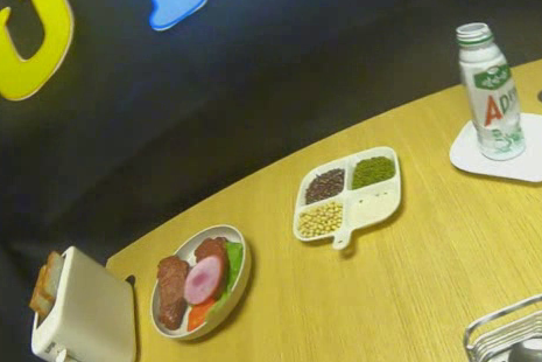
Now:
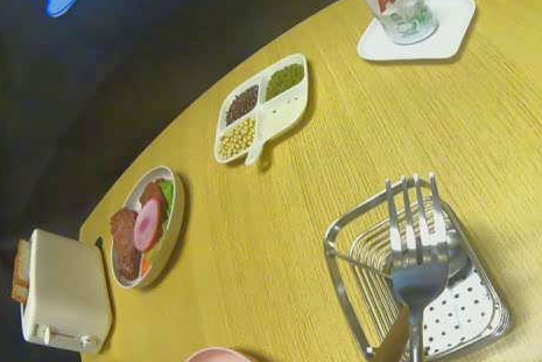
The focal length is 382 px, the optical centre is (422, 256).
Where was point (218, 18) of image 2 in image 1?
[313, 91]
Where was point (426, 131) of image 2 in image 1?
[516, 246]
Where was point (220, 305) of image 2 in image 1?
out of view
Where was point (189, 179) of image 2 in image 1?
[256, 246]
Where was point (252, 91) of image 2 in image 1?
[336, 174]
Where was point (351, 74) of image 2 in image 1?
[441, 179]
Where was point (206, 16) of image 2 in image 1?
[302, 86]
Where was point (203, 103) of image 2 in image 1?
[276, 172]
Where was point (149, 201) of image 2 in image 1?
[208, 257]
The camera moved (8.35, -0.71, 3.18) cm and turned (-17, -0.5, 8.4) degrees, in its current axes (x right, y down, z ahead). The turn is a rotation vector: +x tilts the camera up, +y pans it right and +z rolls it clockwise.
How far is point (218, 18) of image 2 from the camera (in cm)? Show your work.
Same point in image 1: (313, 91)
Lens distortion: too large to triangulate
Estimated depth ≈ 40.4 cm
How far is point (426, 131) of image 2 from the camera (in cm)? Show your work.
Same point in image 1: (516, 246)
Lens distortion: too large to triangulate
Estimated depth ≈ 32.0 cm
